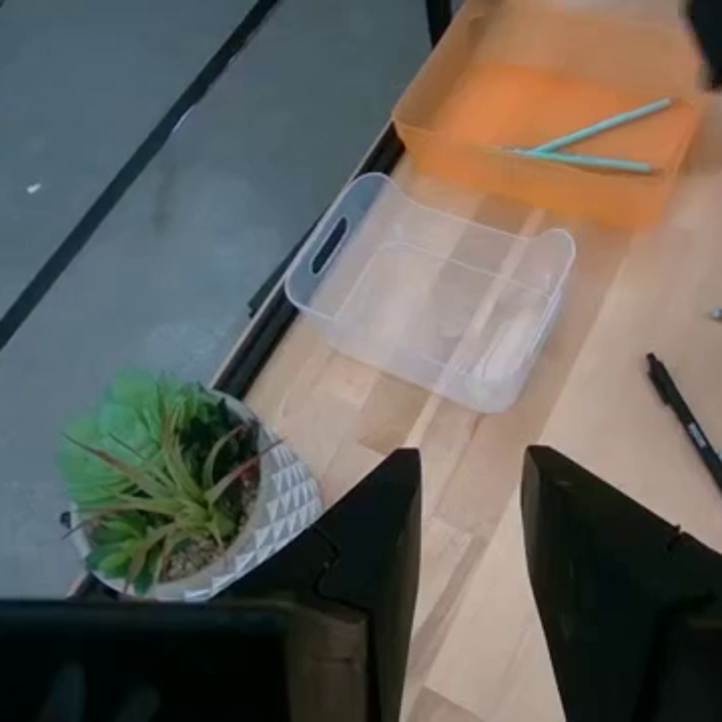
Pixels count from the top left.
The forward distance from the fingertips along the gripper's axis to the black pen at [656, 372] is 376 mm.
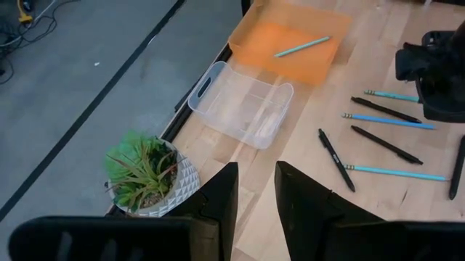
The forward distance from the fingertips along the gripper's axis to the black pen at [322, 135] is 377 mm.
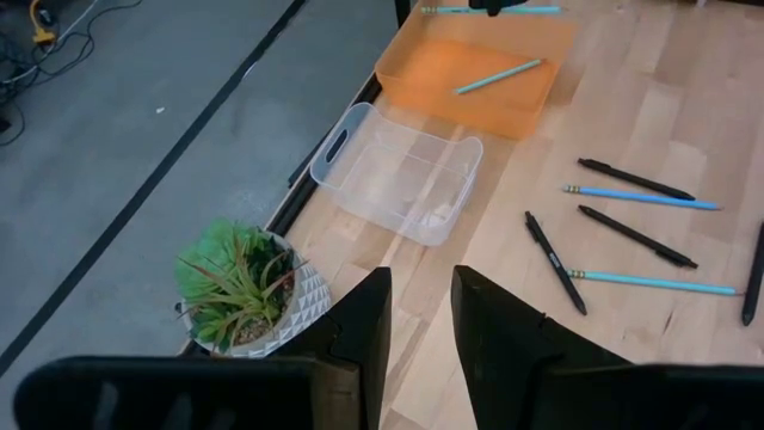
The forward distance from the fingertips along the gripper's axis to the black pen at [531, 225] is 374 mm.
